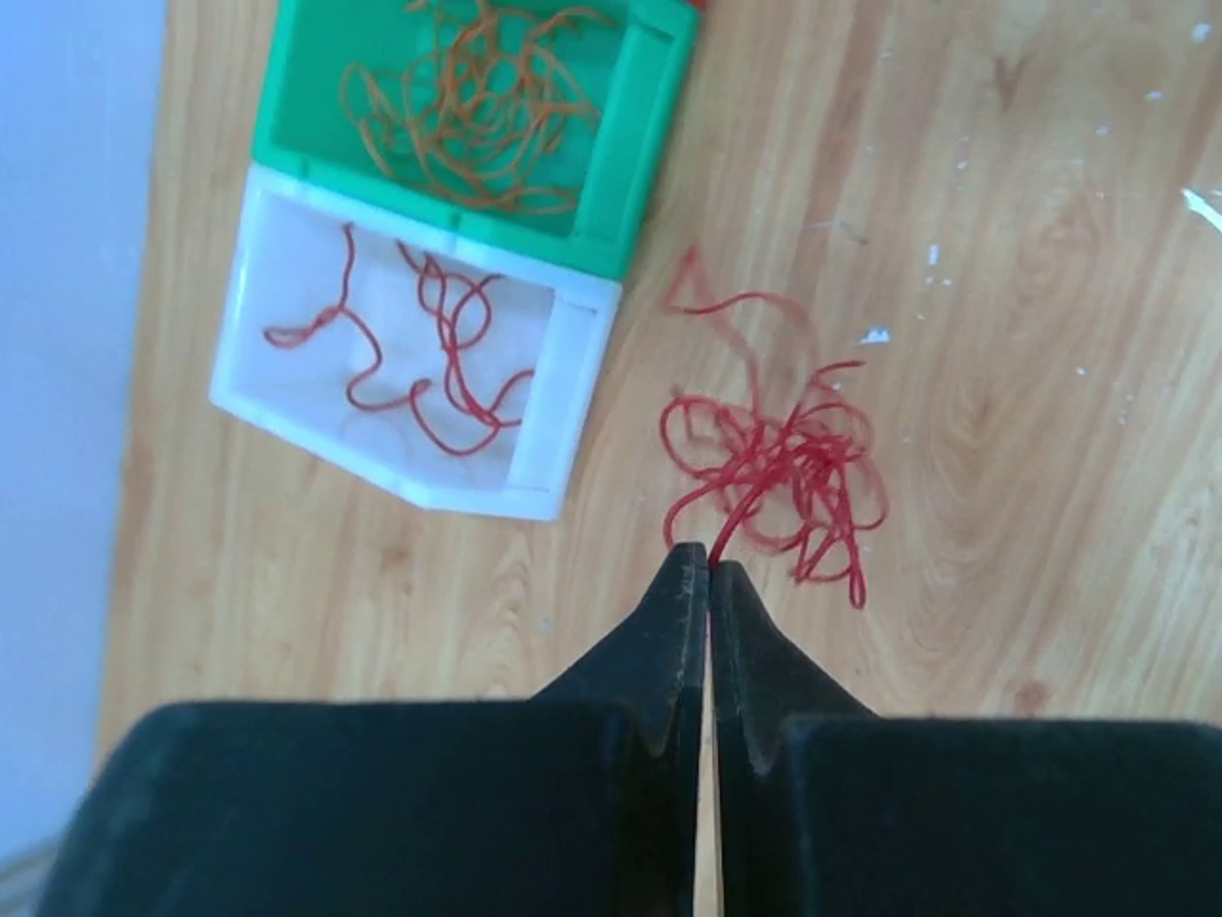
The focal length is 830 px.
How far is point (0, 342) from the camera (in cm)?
47.7
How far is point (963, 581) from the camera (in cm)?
36.6
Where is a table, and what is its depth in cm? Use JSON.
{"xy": [1112, 442], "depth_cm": 33.9}
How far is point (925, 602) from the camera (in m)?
0.37
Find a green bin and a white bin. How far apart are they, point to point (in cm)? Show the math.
Green bin: at (644, 144), depth ≈ 36.2 cm
White bin: at (558, 411), depth ≈ 39.0 cm
Offset in the image plane ≈ 12.3 cm
Depth offset = 39.0 - 36.2 = 2.8 cm
Distance = √(offset in the image plane² + depth offset²) = √(12.3² + 2.8²) = 12.6 cm
